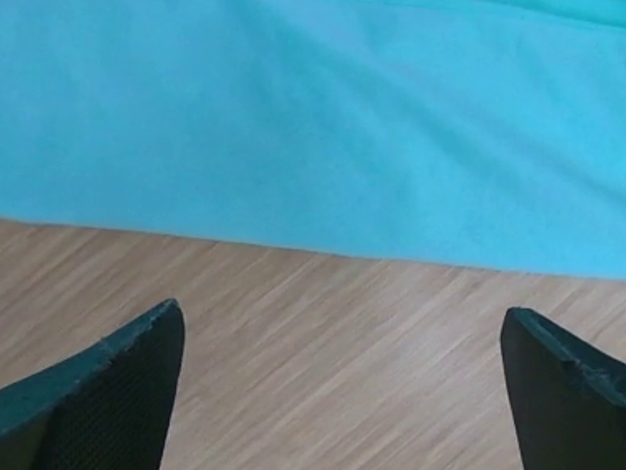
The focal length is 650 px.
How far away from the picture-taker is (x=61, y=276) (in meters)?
0.319

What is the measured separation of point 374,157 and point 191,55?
0.323 feet

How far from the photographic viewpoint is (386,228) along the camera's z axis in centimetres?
31.9

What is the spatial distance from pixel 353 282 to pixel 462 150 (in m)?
0.085

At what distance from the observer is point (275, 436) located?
32.5cm

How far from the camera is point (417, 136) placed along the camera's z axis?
0.315 m

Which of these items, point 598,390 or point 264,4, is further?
point 264,4

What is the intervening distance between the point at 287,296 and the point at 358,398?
6.3 cm

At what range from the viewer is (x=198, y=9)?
0.308m

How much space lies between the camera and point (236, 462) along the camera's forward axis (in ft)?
1.065

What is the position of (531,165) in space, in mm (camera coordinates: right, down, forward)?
(111, -35, 322)

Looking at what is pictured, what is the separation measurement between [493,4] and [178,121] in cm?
16.3

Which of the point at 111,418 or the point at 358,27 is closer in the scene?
the point at 111,418

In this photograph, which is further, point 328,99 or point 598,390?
point 328,99

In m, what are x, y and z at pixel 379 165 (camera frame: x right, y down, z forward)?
(0.033, -0.034, 0.315)

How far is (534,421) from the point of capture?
0.123 m

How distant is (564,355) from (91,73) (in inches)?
10.37

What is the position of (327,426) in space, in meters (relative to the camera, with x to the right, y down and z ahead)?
(0.007, 0.096, 0.325)

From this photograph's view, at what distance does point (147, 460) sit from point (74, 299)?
211 millimetres

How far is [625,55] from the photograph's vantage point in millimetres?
319

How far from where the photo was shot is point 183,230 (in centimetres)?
31.7
